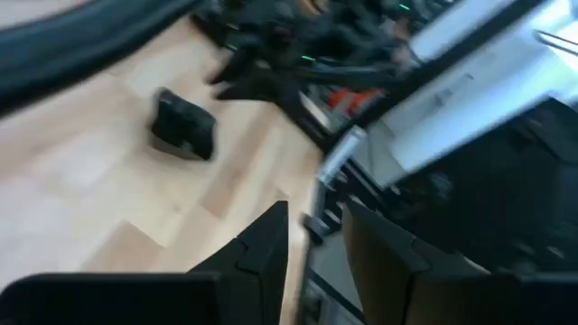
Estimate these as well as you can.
| the surface at 259,280 compared to the surface at 88,214, nearer | the surface at 259,280 |
| dist the surface at 88,214 to the surface at 554,50 | 4518 millimeters |
| distance the surface at 341,177 to the surface at 412,68 | 304 millimeters |
